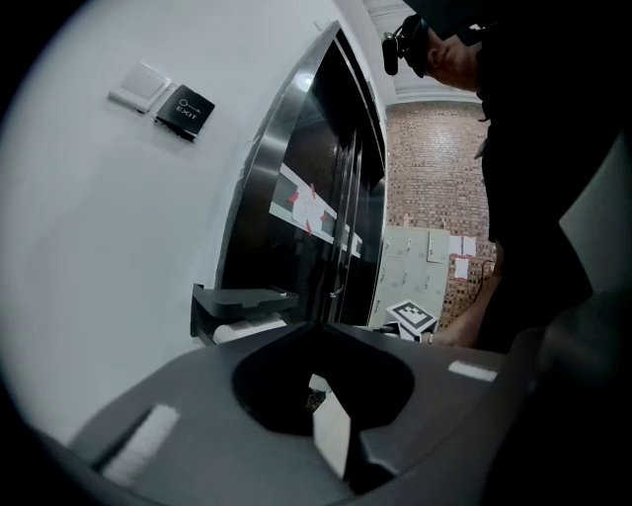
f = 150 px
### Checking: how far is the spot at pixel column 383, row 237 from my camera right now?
Roughly 1.666 m.

